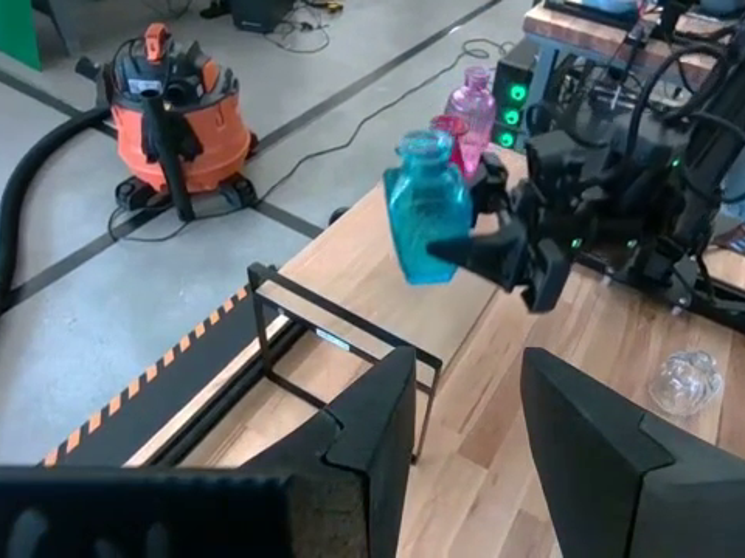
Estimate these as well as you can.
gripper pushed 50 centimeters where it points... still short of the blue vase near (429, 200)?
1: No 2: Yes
1
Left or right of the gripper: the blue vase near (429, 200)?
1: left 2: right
1
